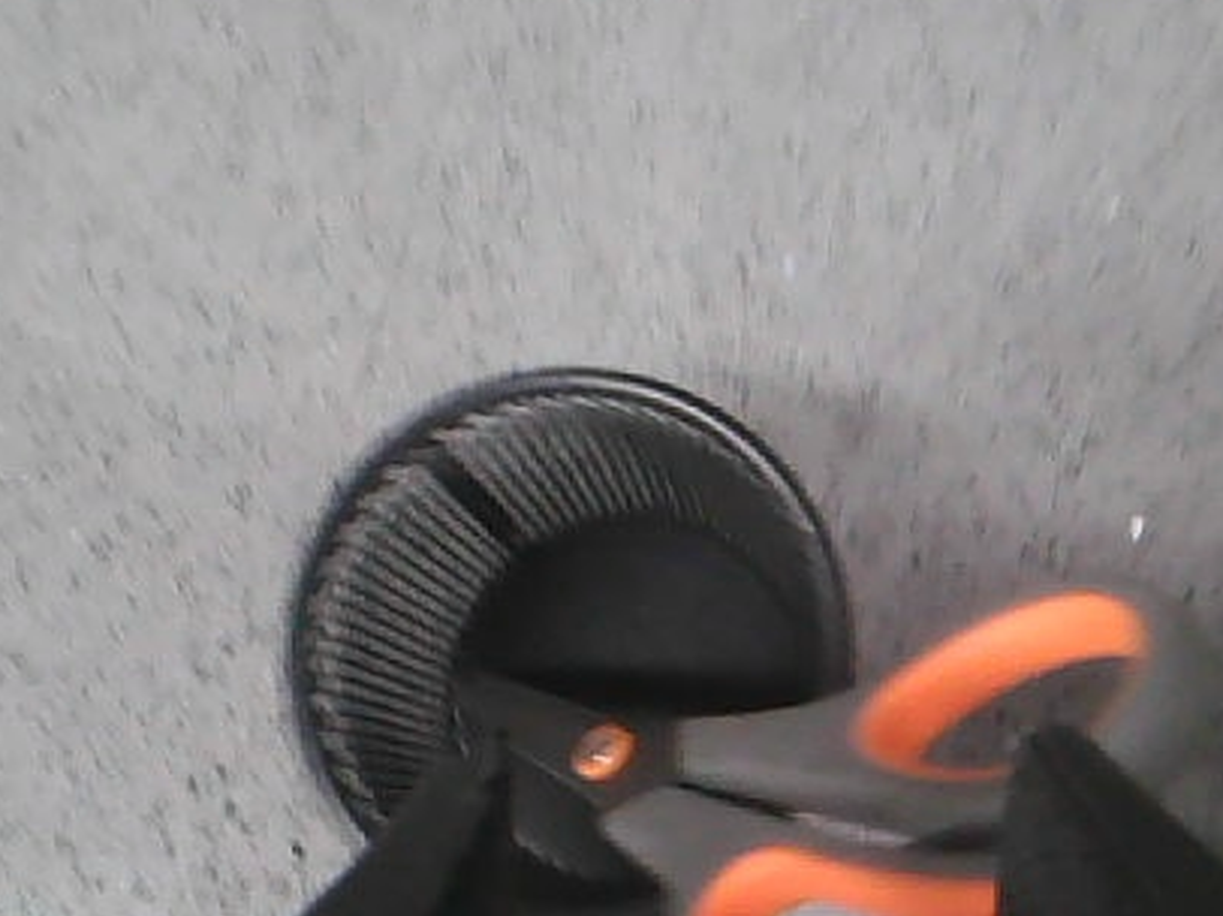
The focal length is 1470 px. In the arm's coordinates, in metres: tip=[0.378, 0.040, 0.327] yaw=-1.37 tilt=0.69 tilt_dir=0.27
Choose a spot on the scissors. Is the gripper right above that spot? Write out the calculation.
Scissors: at (766, 815)
Going straight down, the gripper lands at: (802, 892)
Gap right in the image ≈ -0.004 m
Gap up in the image ≈ 0.010 m
Image right, in the arm's axes = (cos(yaw), sin(yaw)) = (cos(-1.37), sin(-1.37)) = (0.199, -0.980)
Image up, in the arm's axes = (-sin(yaw), cos(yaw)) = (0.980, 0.199)
Move = gap right × image right + gap up × image up = -0.004 × (0.199, -0.980) + 0.010 × (0.980, 0.199) = (0.009, 0.006) m
New position = tip + move = (0.378, 0.040) + (0.009, 0.006) = (0.387, 0.046) m
Distance to move = √(0.009² + 0.006²) = 0.011 m
Lined up (within 0.02 m)? 0.011 < 0.02, so yes
